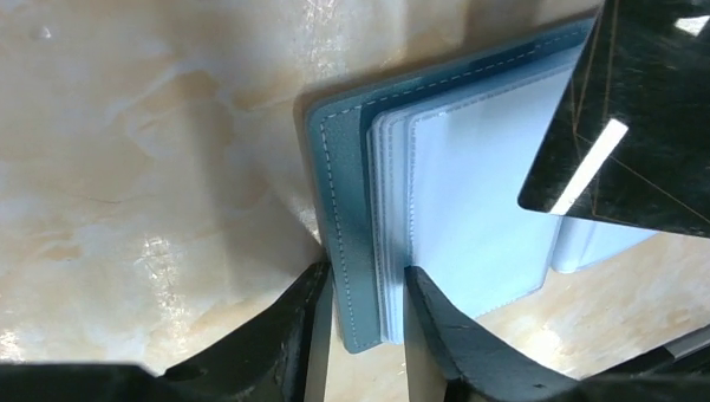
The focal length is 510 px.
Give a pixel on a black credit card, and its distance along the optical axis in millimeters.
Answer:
(669, 130), 88 millimeters

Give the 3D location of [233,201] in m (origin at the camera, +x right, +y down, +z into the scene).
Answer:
(-0.029, 0.000, 0.121)

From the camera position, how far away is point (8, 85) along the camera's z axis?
3.39 inches

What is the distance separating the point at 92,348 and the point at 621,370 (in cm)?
36.2

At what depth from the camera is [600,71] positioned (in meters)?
0.084

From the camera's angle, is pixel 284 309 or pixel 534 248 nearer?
pixel 284 309

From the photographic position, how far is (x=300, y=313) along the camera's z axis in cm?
10.3

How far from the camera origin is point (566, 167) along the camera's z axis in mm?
98

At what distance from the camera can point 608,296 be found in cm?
26.0

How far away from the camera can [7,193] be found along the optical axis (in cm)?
9.8

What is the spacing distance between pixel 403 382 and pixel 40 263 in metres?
0.161

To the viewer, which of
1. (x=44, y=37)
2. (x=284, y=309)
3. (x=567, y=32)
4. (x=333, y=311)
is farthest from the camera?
(x=333, y=311)

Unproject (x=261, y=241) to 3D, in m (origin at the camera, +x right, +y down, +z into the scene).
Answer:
(-0.024, 0.011, 0.133)

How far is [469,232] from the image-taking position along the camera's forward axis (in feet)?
0.499

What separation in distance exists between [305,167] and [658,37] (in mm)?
76

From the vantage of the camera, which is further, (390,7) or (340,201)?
(340,201)

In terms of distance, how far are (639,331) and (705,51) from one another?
29.9 centimetres

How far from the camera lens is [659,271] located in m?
0.268
